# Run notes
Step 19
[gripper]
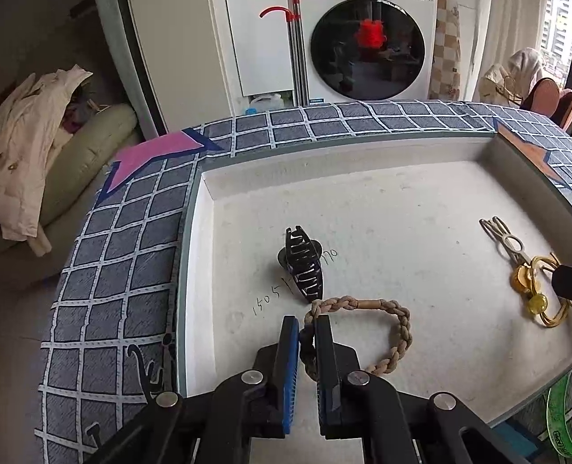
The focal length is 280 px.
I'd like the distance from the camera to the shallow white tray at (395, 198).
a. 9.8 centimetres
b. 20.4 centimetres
b
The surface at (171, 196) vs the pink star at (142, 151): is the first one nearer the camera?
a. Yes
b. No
a
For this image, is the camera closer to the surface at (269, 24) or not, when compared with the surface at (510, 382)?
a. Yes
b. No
b
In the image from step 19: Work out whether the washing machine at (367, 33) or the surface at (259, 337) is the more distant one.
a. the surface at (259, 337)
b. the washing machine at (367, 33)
b
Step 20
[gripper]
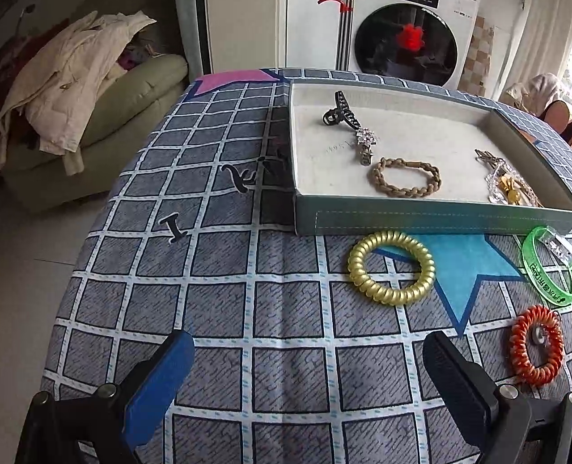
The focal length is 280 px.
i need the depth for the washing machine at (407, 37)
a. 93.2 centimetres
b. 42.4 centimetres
a
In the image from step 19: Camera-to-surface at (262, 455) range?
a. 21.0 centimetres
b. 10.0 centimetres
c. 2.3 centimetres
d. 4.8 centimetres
b
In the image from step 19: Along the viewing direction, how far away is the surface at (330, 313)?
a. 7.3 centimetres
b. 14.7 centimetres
b
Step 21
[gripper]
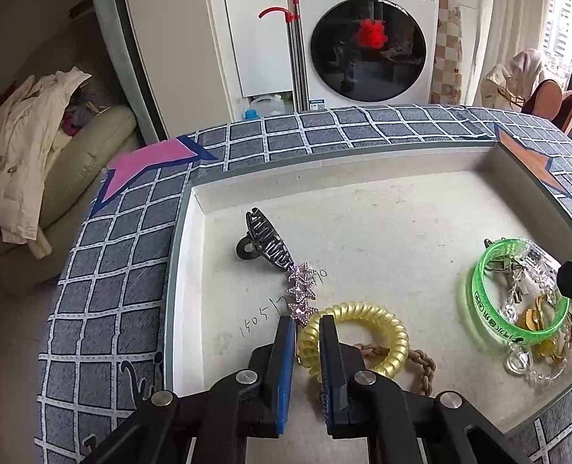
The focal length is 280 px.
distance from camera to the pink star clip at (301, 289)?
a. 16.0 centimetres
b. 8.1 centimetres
a
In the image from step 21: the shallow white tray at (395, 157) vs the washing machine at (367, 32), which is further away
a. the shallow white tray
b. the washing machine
b
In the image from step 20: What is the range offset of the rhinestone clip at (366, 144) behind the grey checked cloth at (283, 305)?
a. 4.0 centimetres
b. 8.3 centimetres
b
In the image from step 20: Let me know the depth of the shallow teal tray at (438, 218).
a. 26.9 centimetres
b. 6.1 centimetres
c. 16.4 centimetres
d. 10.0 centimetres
c
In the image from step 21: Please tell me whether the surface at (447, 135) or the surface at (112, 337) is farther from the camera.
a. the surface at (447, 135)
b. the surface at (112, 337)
a
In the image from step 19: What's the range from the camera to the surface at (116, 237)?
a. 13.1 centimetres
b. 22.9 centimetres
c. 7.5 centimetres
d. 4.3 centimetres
b
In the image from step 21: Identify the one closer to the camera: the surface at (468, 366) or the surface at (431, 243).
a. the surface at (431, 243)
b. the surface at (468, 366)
b
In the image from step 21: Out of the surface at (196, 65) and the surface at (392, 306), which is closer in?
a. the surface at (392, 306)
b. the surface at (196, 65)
a
